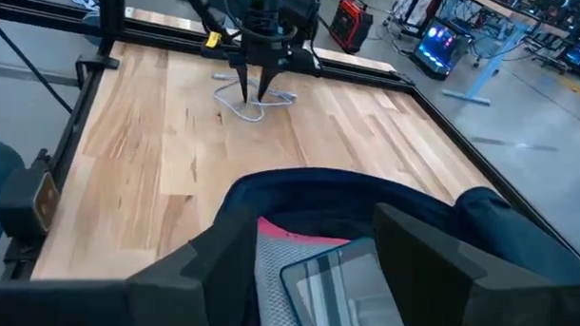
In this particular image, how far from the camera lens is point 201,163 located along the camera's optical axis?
0.422 metres

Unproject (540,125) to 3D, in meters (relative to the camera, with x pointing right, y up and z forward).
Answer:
(2.702, 0.400, 3.334)

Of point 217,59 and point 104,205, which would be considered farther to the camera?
point 217,59

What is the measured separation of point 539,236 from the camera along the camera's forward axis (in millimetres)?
362

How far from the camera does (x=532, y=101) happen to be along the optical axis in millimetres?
3855

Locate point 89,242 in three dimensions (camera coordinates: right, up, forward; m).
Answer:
(-0.195, -0.078, 0.298)

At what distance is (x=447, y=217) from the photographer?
40.1 cm

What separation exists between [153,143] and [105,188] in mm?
96

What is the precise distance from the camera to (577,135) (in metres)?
3.455

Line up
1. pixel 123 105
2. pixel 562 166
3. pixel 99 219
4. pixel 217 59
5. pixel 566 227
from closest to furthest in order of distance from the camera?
pixel 99 219
pixel 123 105
pixel 217 59
pixel 566 227
pixel 562 166

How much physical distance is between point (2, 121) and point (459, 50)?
376.0 centimetres

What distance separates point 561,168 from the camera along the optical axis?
2706 mm

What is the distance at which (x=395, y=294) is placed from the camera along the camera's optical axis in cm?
9.1

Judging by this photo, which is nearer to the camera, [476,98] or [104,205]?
[104,205]

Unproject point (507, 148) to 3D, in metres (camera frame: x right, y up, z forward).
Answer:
(1.863, 0.123, 2.651)

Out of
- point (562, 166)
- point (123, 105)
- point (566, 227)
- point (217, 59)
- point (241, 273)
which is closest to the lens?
point (241, 273)

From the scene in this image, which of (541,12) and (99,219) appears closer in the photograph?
(99,219)

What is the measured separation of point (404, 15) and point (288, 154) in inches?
178.12

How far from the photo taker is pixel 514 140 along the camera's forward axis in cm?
284.3

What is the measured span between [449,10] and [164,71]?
3.850m

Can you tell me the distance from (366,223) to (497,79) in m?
4.641

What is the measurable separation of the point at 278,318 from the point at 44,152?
0.282 meters

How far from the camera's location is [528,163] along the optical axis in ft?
8.445
